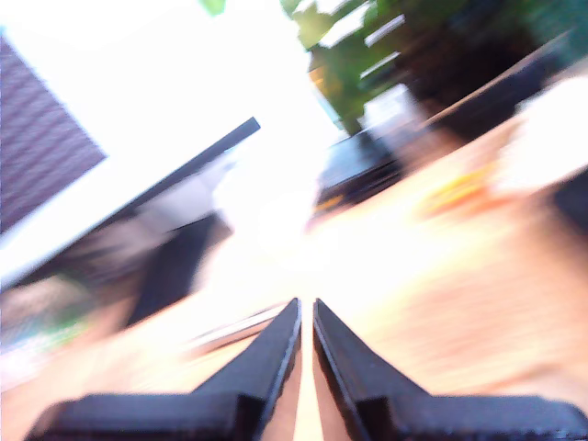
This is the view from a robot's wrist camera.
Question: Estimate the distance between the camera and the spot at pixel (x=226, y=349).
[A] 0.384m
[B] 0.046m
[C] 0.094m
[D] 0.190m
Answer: [A] 0.384m

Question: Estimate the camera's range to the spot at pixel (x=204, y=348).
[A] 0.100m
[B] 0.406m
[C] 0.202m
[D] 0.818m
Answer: [B] 0.406m

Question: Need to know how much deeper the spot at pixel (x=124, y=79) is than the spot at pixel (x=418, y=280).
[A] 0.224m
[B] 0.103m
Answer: [B] 0.103m

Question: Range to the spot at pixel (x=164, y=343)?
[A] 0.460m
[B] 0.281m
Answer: [A] 0.460m

